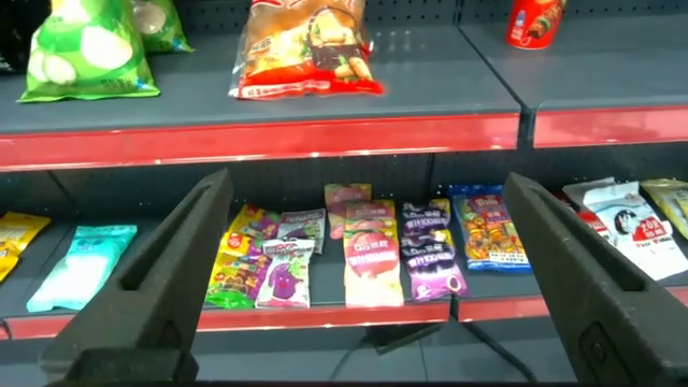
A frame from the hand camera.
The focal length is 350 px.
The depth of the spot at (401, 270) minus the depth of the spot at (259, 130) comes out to thirty-three centimetres.
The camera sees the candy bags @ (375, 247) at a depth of seventy-two centimetres.
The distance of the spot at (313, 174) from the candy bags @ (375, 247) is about twenty-three centimetres.
